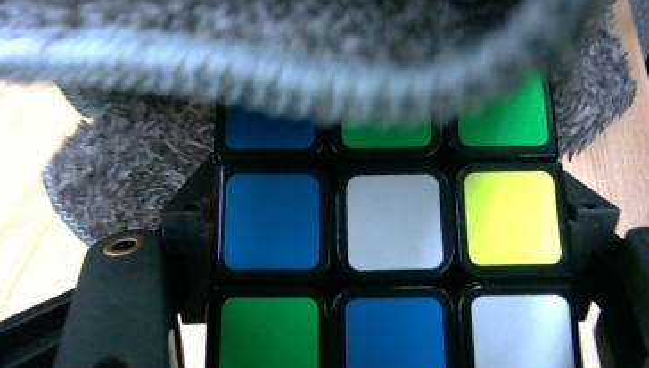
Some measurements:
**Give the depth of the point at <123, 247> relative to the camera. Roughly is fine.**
Somewhere near 0.08 m.

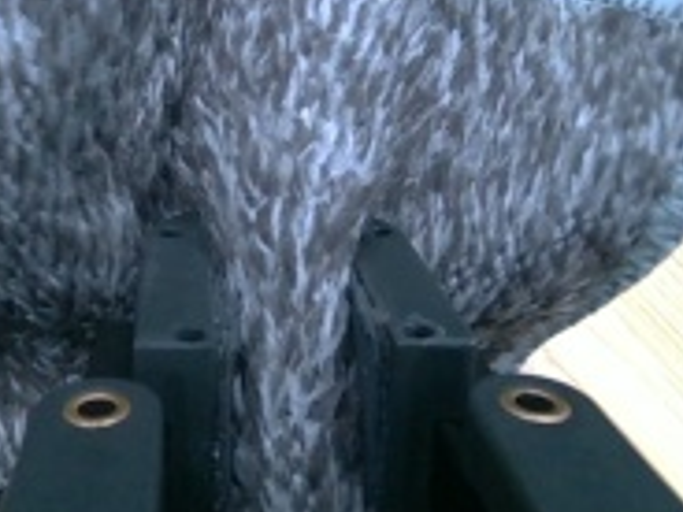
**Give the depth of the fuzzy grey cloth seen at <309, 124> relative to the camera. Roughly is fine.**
Somewhere near 0.10 m.

